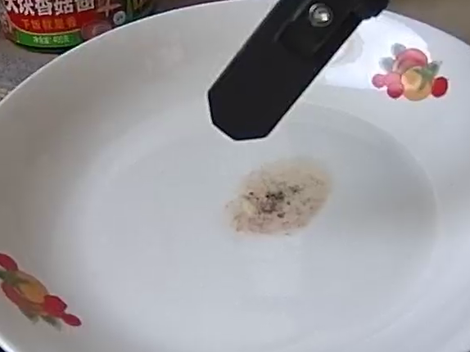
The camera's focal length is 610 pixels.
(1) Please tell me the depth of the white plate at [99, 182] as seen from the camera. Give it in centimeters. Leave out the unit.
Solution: 19
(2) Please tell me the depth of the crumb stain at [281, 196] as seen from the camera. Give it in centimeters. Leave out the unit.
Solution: 20
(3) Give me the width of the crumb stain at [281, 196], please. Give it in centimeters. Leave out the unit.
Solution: 3
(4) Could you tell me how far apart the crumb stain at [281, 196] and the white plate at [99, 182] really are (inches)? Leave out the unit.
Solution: 2
